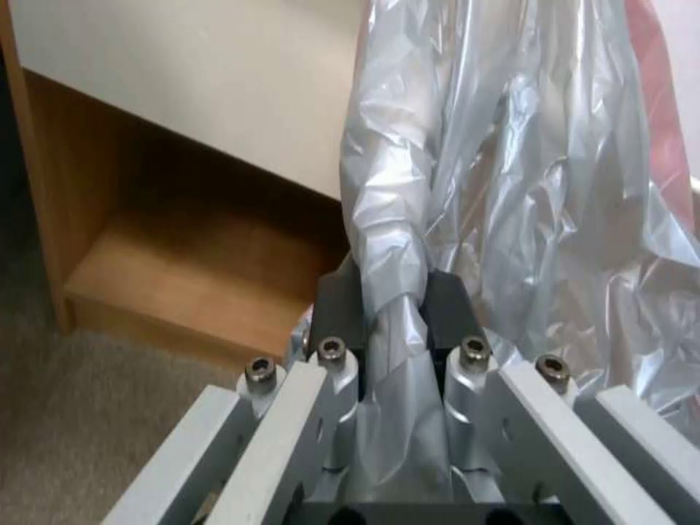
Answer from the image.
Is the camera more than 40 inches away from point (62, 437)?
no
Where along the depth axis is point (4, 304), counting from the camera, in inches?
17.2 inches
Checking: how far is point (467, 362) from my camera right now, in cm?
9.1 centimeters
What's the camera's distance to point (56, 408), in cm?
40.4 centimeters
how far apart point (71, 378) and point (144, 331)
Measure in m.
0.088 meters
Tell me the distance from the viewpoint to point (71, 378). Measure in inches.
16.8 inches
